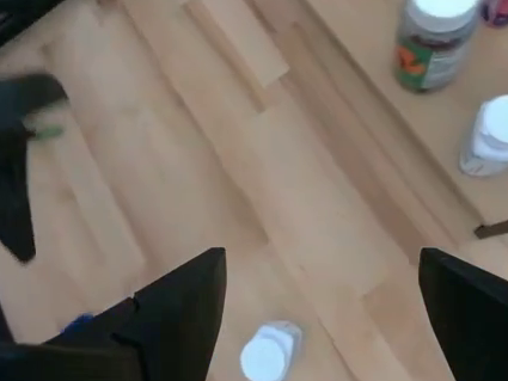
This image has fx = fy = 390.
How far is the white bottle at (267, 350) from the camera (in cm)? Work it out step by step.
Physical size ≈ 4.1 cm
Edges: (248, 341), (291, 362)
Size in pixels = sqrt((291 - 248)^2 + (362 - 341)^2) = 48 px
Depth = focal length * physical size / size in pixels = 390 * 4.1 / 48 = 33.3 cm
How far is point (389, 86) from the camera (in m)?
0.41
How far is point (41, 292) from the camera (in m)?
0.48
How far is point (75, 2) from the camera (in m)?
0.57
